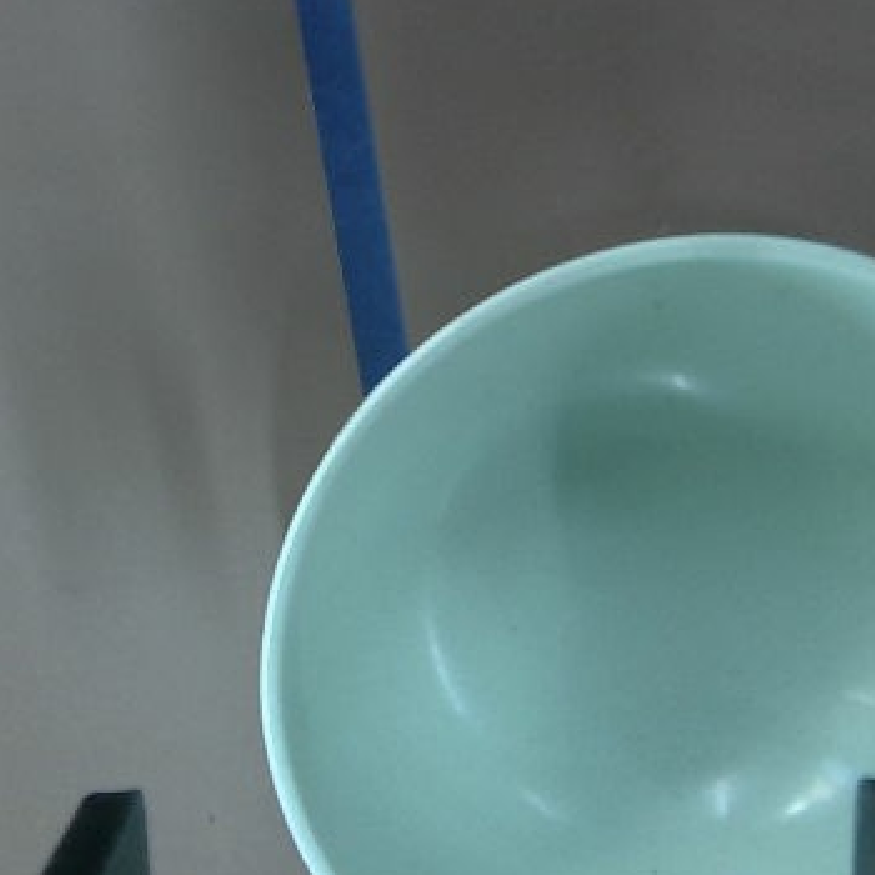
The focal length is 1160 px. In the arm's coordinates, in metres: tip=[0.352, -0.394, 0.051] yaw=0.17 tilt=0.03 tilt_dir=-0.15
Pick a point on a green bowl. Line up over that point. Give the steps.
Green bowl: at (723, 528)
Going straight down, the gripper lands at: (465, 665)
Error right in the picture ~ 0.049 m
Error up in the picture ~ 0.024 m
Picture right, in the arm's axes = (cos(yaw), sin(yaw)) = (cos(0.17), sin(0.17)) = (0.986, 0.169)
Picture up, in the arm's axes = (-sin(yaw), cos(yaw)) = (-0.169, 0.986)
Move = error right * picture right + error up * picture up = 0.049 * (0.986, 0.169) + 0.024 * (-0.169, 0.986) = (0.044, 0.032) m
New position = tip + move = (0.352, -0.394) + (0.044, 0.032) = (0.396, -0.362) m
Length of the move = sqrt(0.044**2 + 0.032**2) = 0.054 m
Already lined up (within 0.02 m)? 0.054 >= 0.02, so no
